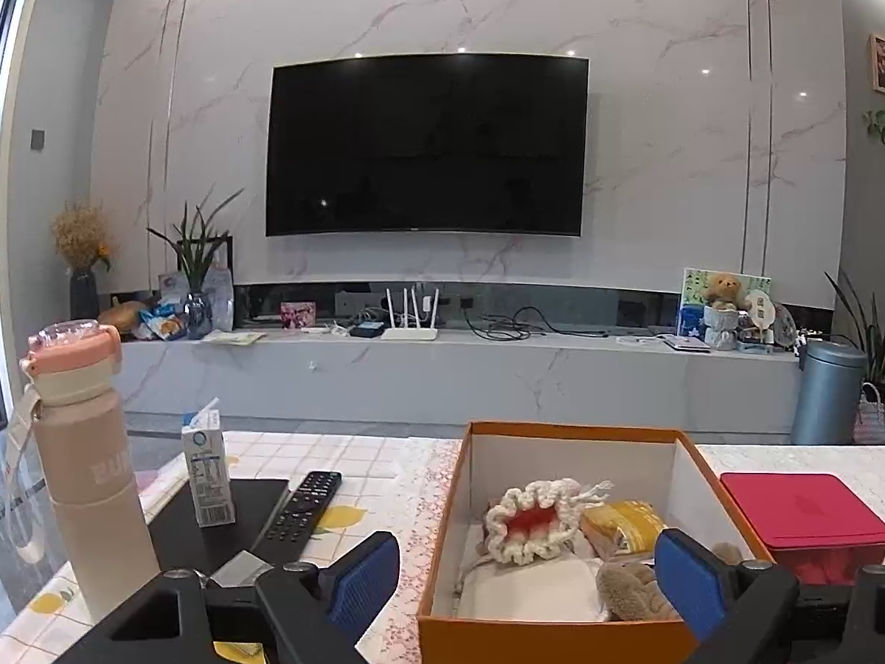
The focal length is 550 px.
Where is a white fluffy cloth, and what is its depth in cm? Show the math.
Location: (550, 540)
Endpoints: (546, 481), (551, 557)
Size in the image = √((551 - 546)² + (557 - 481)²) = 76 px
True size ≈ 6.1 cm
Distance from the camera = focal length · true size / size in the image = 550 · 6.1 / 76 = 44.1 cm
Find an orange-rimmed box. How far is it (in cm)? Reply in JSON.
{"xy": [656, 467], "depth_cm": 54.9}
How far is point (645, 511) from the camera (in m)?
0.494
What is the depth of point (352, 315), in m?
2.111
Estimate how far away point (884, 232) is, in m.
2.067
